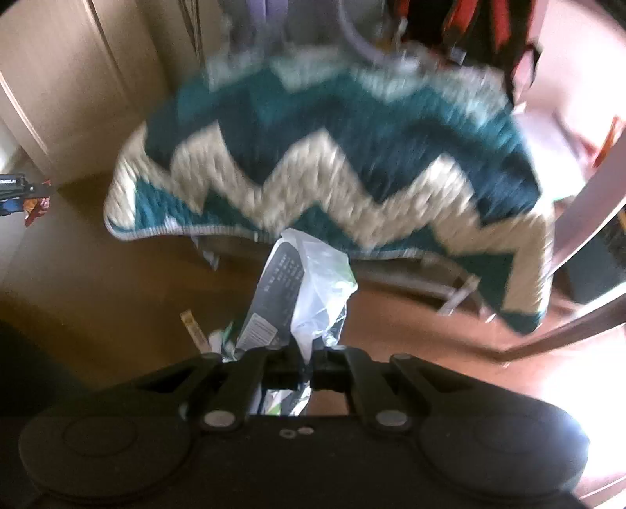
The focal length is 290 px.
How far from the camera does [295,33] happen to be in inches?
15.54

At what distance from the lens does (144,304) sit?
2.190 ft

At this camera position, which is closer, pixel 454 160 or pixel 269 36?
pixel 454 160

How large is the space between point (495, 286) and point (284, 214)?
34.2 centimetres

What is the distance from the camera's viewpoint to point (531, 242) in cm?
29.5

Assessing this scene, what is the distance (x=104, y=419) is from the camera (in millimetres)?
46

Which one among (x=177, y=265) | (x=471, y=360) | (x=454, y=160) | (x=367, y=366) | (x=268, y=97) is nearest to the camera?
(x=367, y=366)

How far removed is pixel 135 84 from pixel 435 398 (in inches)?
39.17

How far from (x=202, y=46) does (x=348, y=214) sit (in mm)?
624

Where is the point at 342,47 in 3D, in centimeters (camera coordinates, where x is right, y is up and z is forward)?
(5.5, 36.7, 38.4)

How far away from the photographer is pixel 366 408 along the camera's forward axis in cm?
6.0

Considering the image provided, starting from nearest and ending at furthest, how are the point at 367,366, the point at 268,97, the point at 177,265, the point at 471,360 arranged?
the point at 367,366 → the point at 268,97 → the point at 471,360 → the point at 177,265

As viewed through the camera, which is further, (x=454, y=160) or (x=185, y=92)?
(x=185, y=92)

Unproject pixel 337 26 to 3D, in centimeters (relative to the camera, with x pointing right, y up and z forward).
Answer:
(4.2, 36.5, 32.9)

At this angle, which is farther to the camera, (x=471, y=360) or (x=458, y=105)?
(x=471, y=360)

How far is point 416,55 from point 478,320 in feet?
1.877

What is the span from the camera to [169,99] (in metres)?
0.410

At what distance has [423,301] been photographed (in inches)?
24.01

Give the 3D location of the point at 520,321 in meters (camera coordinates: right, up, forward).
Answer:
(0.353, -0.092, 0.386)

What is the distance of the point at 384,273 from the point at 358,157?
274mm

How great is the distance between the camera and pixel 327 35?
377 millimetres

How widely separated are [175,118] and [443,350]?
667 millimetres

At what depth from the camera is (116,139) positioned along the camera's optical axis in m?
0.806
